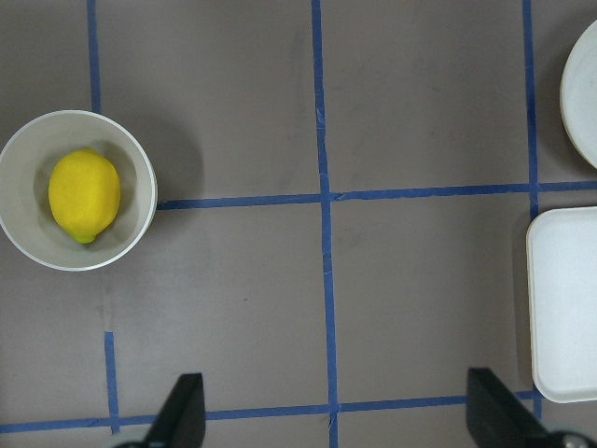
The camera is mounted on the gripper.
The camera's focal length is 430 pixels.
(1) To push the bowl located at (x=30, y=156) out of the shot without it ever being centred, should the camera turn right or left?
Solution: Right
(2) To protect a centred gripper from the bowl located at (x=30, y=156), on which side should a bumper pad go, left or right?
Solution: Left
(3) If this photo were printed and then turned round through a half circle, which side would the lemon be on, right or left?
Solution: Right
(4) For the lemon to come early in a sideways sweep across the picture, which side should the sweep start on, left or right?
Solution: Left
